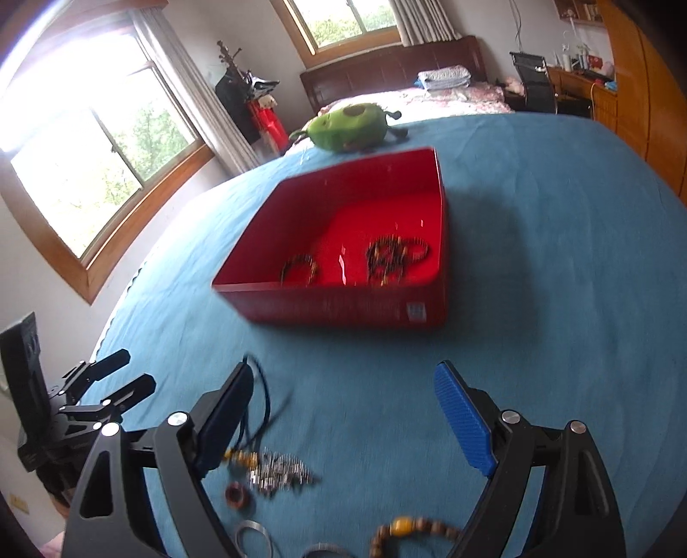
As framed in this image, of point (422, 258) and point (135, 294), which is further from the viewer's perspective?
point (135, 294)

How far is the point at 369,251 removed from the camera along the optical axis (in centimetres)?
31.3

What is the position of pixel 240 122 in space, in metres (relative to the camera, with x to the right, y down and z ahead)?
(-0.899, -1.495, 1.837)

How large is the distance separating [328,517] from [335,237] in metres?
0.327

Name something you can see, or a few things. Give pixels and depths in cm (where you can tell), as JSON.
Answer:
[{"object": "green avocado plush", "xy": [350, 128], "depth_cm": 48.0}, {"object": "red tray", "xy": [343, 304], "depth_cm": 22.8}, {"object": "dark bead bracelet", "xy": [299, 268]}, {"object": "brown bead bracelet", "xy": [412, 530]}, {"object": "reddish ring", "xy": [238, 495]}, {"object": "silver chain", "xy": [279, 472]}]

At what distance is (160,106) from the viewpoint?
1287 millimetres

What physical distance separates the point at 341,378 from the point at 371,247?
0.527ft

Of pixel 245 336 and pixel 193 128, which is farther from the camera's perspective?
pixel 193 128

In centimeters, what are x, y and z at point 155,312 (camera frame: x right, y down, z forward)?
(-39.0, 4.1, 44.8)

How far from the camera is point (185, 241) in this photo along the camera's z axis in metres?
0.619

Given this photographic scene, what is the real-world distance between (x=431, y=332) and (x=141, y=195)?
1875 millimetres

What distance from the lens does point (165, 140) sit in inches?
55.60

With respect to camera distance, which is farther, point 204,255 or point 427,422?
point 204,255

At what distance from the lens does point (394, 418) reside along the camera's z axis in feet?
0.627

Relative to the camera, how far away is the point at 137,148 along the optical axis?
3.941 feet

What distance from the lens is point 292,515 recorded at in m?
0.162

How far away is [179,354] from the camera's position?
0.336 m

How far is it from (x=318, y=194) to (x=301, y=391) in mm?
302
